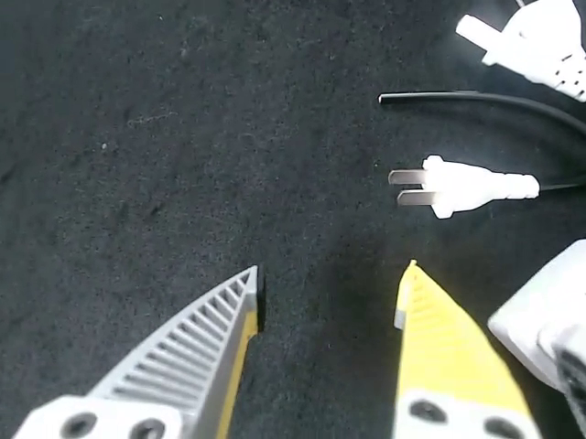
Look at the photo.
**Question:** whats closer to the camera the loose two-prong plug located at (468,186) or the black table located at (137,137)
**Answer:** The loose two-prong plug is in front.

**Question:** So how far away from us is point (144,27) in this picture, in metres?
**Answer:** Somewhere near 0.180 metres.

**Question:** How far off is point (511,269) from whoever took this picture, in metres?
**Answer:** About 0.157 metres from the camera.

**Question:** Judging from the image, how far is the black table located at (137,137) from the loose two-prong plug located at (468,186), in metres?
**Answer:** Roughly 0.132 metres.

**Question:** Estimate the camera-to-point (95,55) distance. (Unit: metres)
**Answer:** 0.181 metres or so.

